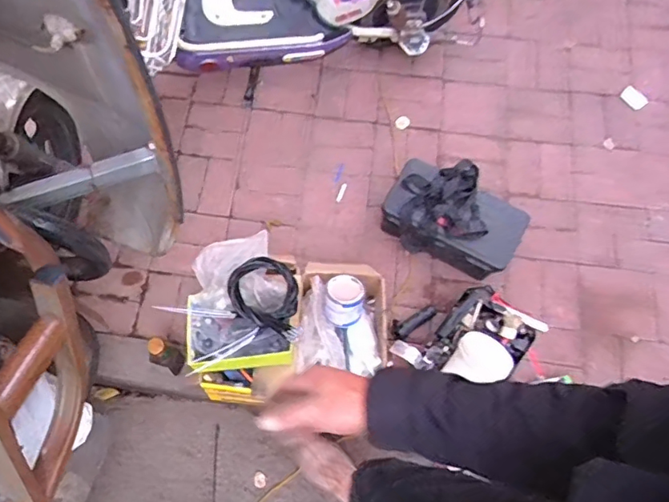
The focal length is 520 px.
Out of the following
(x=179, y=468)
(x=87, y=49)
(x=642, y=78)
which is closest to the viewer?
(x=87, y=49)

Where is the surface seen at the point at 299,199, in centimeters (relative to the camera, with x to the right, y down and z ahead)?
(-11.5, -15.1, 161.1)

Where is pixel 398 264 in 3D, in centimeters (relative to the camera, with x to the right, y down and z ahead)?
(17.0, 4.3, 149.1)

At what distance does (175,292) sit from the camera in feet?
4.605

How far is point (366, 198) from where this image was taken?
1.598m

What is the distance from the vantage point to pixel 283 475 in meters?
1.354

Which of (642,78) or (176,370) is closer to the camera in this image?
(176,370)

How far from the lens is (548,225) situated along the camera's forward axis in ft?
5.227

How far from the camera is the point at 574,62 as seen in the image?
75.03 inches

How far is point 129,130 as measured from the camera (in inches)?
39.57

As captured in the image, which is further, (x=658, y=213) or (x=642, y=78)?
(x=642, y=78)

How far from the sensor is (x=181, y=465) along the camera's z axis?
131.8 centimetres

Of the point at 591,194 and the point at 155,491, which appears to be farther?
the point at 591,194

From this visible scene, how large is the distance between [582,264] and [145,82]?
4.327 ft

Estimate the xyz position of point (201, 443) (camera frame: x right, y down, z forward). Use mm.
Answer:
(-364, 525, 1352)

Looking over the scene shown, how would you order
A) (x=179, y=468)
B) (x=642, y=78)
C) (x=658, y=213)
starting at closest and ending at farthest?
(x=179, y=468), (x=658, y=213), (x=642, y=78)

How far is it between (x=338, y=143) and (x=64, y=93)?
3.068 ft

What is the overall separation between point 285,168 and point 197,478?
3.098 feet

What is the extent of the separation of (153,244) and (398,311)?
67.5 cm

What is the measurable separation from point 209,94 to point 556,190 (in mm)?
1103

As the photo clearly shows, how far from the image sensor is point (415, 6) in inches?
62.45

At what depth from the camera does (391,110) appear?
1.771 m

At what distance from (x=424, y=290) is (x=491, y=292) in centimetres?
17.2
